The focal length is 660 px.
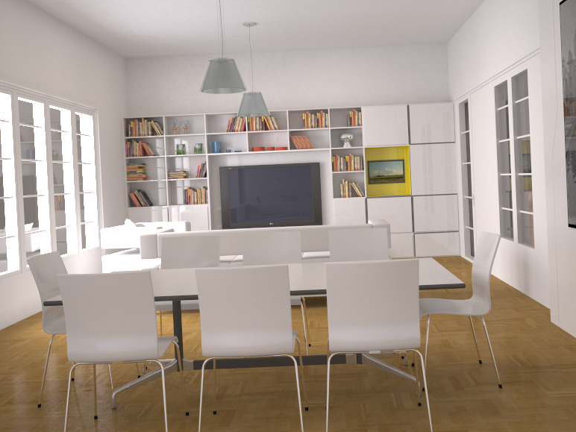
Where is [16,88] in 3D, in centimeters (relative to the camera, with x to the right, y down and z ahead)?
(-289, -136, 715)

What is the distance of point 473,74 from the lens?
8977 mm

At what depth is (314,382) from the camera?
14.6 feet

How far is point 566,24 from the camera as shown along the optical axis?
492 cm

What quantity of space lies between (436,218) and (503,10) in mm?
4022

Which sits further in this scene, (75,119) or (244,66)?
(244,66)

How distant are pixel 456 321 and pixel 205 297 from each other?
3229 mm

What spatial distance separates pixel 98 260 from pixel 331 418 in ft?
21.2

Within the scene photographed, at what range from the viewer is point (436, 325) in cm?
586

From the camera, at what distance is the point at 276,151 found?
421 inches

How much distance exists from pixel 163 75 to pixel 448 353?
7.74m

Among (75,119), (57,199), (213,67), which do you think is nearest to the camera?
(213,67)

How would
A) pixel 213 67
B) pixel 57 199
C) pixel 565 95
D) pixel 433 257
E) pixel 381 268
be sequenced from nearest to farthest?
pixel 381 268 → pixel 565 95 → pixel 213 67 → pixel 57 199 → pixel 433 257

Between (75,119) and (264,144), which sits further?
(264,144)

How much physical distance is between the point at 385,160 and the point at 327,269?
772 cm

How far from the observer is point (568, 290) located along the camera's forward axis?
17.3 feet

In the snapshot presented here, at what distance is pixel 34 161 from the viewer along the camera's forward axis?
7.70m

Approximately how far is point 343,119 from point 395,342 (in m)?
7.80

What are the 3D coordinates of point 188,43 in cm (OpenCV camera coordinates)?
(-152, -264, 1011)

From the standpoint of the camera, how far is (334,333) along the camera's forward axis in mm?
3436

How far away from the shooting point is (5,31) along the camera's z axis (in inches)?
275

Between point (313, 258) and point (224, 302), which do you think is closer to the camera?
point (224, 302)

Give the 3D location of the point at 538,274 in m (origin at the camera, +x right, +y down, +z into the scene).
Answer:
(2.52, 0.59, 6.57)
